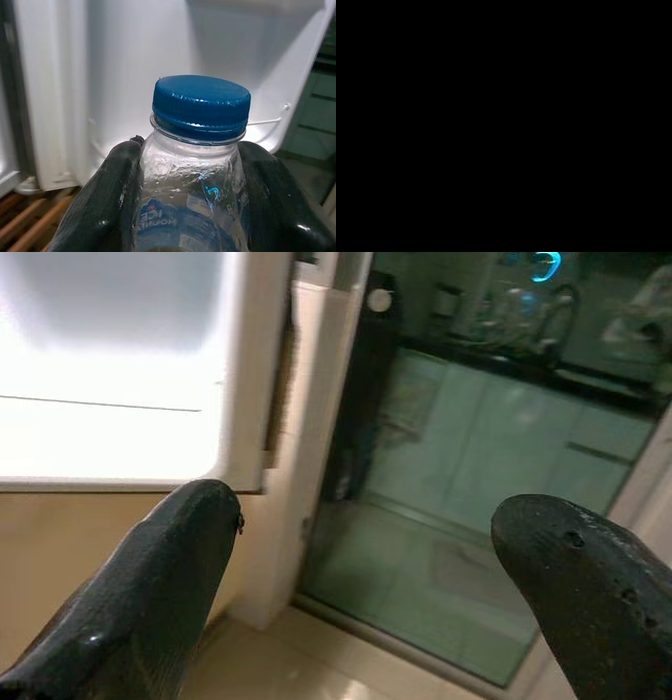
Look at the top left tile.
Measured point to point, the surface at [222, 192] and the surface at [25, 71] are 0.284 m apart.
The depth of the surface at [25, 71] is 0.280 m.
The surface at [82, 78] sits 0.257 m from the camera.
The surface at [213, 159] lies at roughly 0.079 m from the camera.
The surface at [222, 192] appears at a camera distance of 0.079 m.
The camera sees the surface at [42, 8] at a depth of 0.235 m.
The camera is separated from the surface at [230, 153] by 0.079 m.
